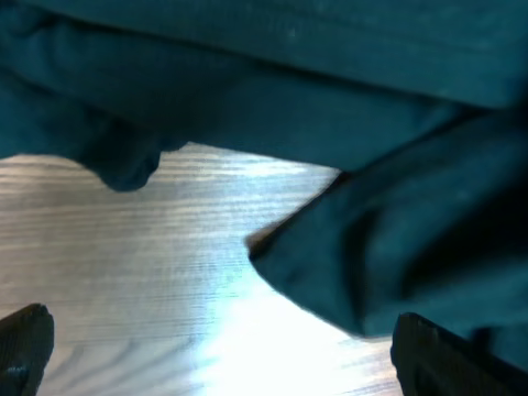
In this image, the depth of the black garment @ (380, 88) is roughly 140 mm.
Relative to my fingers, the black garment @ (380, 88) is on my right.
The end-effector-frame vertical offset from the gripper line to the black garment @ (380, 88) comes out to 50 mm up.
